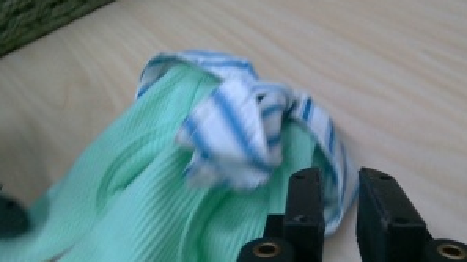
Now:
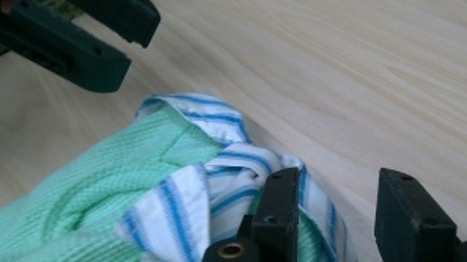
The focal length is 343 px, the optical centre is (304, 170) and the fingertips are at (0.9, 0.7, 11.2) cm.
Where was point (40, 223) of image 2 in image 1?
[91, 202]
